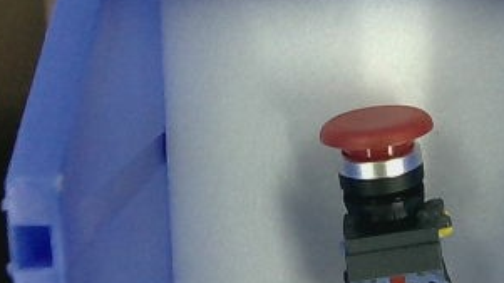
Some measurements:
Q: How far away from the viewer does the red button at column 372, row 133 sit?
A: approx. 25.3 centimeters
